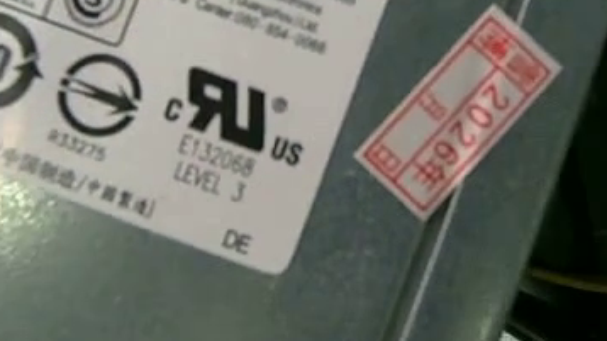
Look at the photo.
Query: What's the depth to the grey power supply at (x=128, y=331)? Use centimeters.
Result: Roughly 4.7 centimeters.
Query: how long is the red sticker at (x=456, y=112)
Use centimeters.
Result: Roughly 1.5 centimeters.
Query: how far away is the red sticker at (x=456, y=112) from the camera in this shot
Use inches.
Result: Roughly 1.9 inches.
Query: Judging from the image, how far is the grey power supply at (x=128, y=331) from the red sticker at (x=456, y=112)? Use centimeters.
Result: Roughly 2.8 centimeters.
